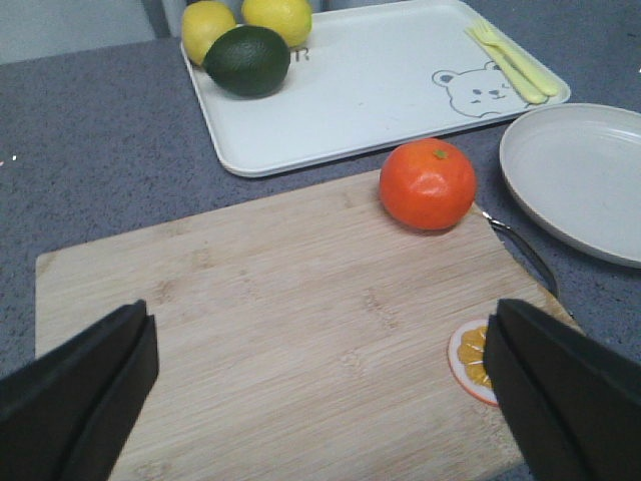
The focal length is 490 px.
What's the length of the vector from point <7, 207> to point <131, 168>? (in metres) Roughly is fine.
0.10 meters
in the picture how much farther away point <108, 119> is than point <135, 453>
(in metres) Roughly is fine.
0.22 meters
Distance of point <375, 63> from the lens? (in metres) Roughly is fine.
0.57 meters
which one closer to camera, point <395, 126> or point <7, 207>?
point <7, 207>
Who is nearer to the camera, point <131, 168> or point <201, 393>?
point <201, 393>
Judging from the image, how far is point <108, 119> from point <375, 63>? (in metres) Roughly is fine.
0.30 meters
